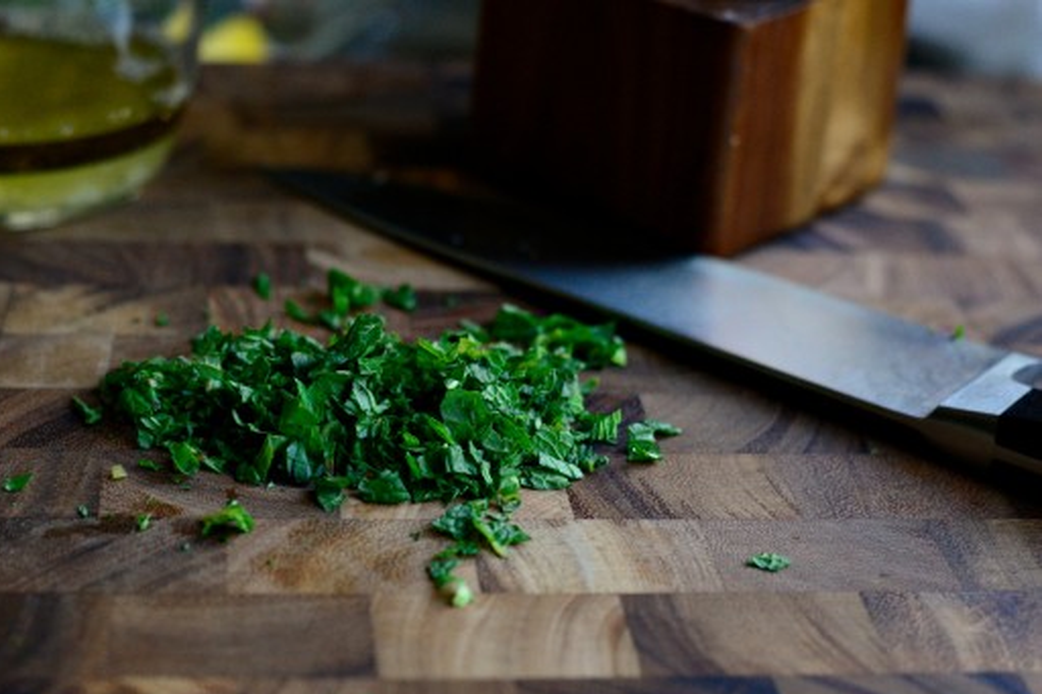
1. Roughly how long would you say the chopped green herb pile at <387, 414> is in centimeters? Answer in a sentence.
The real-world length of the chopped green herb pile at <387, 414> comes to approximately 15.4 cm.
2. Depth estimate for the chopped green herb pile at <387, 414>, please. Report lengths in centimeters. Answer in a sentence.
The depth at the chopped green herb pile at <387, 414> is 65.6 cm.
